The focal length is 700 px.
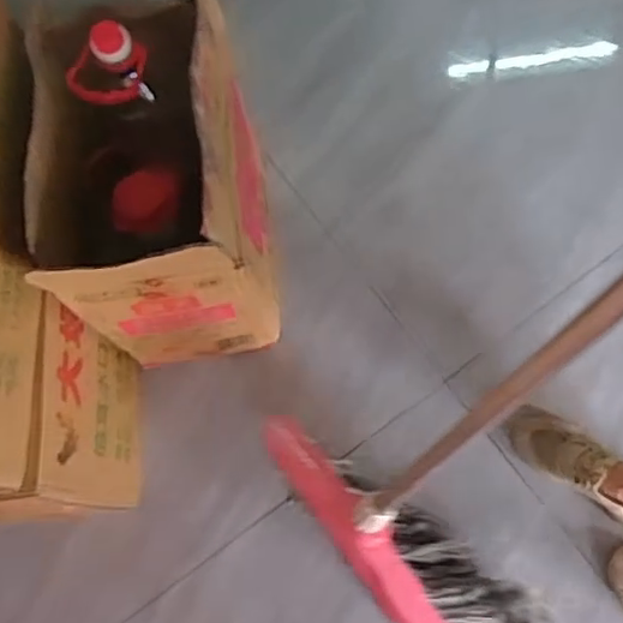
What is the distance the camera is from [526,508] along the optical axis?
1119 mm

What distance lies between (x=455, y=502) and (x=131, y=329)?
577 millimetres

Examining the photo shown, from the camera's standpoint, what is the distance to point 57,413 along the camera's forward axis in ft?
3.133

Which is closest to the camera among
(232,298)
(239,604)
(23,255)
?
(23,255)

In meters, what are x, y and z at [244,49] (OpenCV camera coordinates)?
(-0.136, -0.531, 1.409)

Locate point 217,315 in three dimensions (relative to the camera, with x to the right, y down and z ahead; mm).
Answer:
(-140, 5, 1061)

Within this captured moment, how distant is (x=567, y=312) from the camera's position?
1.210 m

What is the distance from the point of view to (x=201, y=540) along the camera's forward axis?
1.194 m

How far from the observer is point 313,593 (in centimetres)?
116.2

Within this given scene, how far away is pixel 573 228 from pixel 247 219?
0.587m

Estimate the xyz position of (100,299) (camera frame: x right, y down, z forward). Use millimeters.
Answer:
(-280, -17, 948)

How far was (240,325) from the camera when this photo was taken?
1.159m

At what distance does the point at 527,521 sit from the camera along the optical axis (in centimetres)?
111.6

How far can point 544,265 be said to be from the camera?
1.236 meters

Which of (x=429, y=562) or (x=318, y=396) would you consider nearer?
(x=429, y=562)

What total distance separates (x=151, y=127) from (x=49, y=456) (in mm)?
485

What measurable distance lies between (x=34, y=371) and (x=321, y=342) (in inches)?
18.23

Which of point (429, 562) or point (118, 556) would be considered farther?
point (118, 556)

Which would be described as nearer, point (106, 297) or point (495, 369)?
point (106, 297)

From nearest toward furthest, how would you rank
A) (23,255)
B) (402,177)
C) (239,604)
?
(23,255), (239,604), (402,177)

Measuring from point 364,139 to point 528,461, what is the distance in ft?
2.300

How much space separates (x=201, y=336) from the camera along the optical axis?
1.168 m

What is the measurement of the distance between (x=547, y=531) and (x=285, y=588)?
0.441 m
